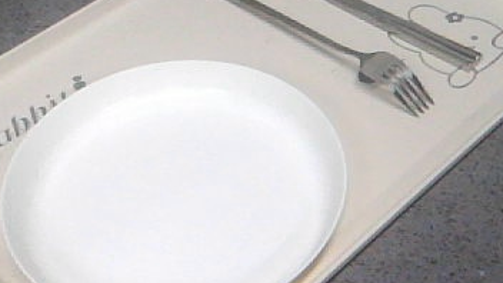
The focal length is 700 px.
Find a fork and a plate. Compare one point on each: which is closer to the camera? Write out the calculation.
Fork: at (382, 70), depth ≈ 43.7 cm
Plate: at (176, 192), depth ≈ 38.8 cm
Depths: 38.8 < 43.7
Closer to the camera: plate
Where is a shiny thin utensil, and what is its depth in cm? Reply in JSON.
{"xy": [430, 42], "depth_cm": 45.5}
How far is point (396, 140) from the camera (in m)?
0.406
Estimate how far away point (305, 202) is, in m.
0.374
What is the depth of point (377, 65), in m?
0.439
